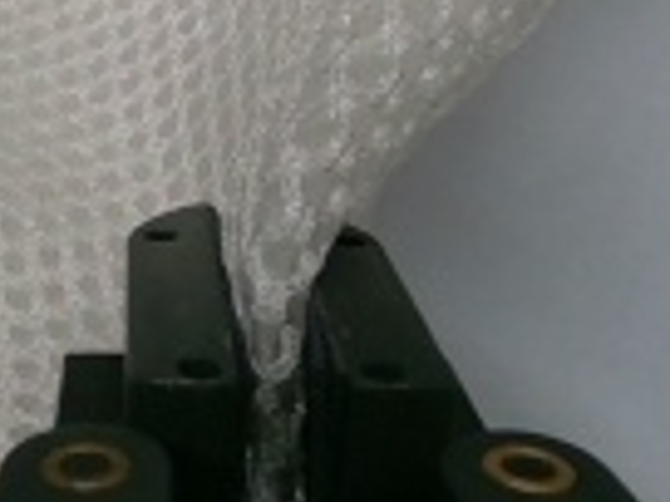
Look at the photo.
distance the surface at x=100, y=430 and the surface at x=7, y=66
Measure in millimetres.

Around 99 millimetres.

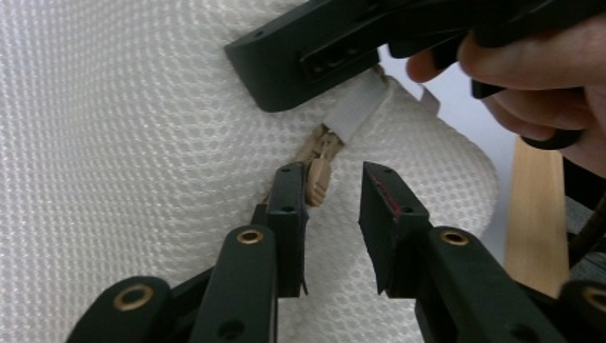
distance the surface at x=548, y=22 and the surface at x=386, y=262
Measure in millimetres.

Around 67 millimetres.

